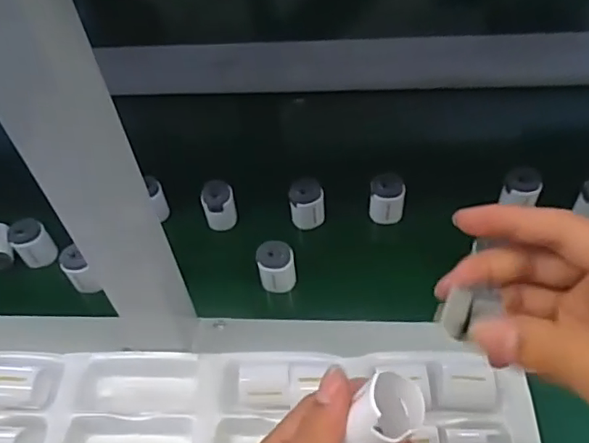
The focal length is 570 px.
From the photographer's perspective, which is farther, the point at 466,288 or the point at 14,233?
the point at 14,233

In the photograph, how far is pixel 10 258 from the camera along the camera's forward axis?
20.45 inches

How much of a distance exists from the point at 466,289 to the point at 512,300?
0.052 metres

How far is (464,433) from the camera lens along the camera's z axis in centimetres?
37.7

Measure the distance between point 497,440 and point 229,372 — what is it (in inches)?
7.45

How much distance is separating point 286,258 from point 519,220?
0.811 ft

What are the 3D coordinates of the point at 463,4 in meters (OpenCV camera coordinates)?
(0.301, -0.385, 1.021)

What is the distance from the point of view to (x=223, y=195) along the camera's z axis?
525 millimetres

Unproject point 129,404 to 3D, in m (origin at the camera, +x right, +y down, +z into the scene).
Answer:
(-0.127, 0.141, 0.439)

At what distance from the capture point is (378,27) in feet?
3.334

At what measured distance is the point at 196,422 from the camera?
0.403 metres

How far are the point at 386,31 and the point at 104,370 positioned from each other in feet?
2.619

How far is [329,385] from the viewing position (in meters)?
0.269

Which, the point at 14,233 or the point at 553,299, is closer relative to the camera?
the point at 553,299

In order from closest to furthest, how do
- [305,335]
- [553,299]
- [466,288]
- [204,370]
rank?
[466,288] → [553,299] → [204,370] → [305,335]

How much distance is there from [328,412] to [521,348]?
0.293 ft

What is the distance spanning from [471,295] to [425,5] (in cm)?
86.4

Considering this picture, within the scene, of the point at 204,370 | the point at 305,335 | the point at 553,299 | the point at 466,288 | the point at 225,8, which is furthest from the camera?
the point at 225,8

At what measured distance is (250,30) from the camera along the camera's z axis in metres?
1.012

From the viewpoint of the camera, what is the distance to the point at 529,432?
0.385 metres

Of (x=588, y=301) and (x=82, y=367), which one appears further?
(x=82, y=367)

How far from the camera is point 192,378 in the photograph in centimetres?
43.3

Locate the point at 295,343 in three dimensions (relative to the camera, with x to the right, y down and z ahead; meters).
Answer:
(0.001, 0.105, 0.494)
